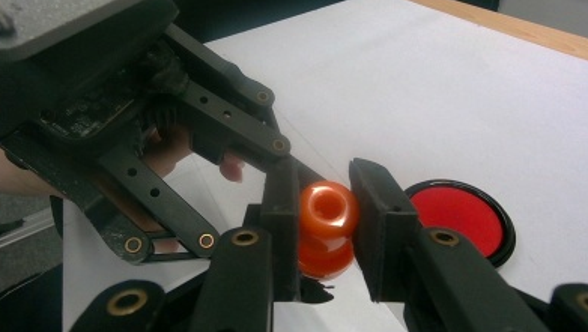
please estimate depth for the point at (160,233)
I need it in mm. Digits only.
111

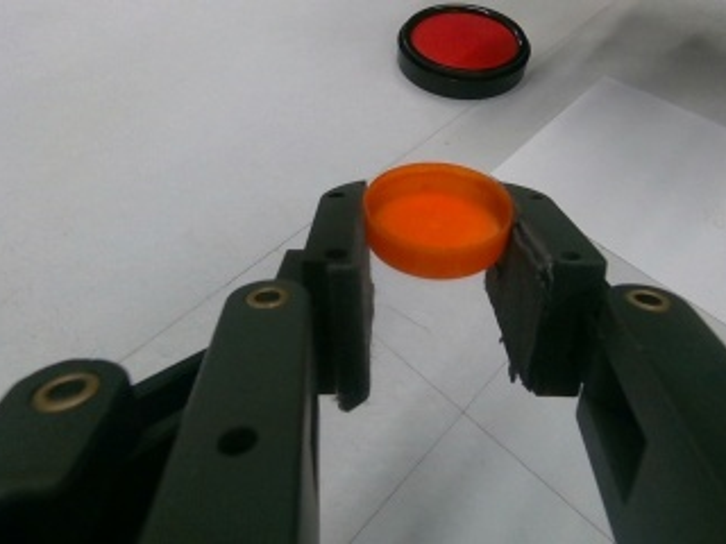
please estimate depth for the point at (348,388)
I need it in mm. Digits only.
88

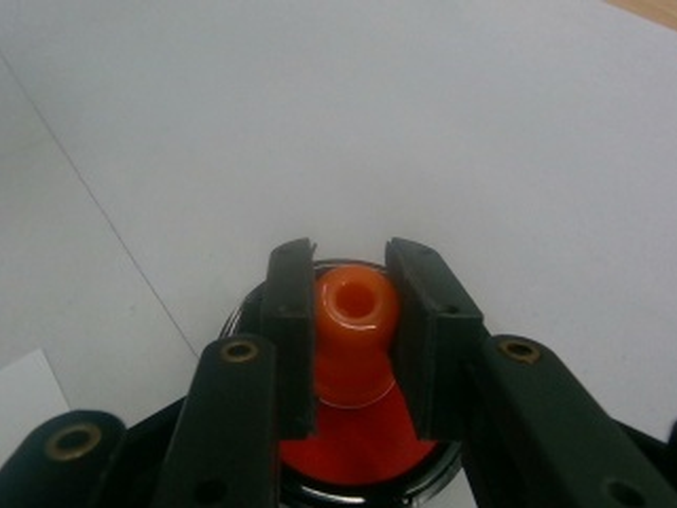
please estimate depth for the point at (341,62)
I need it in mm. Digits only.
224

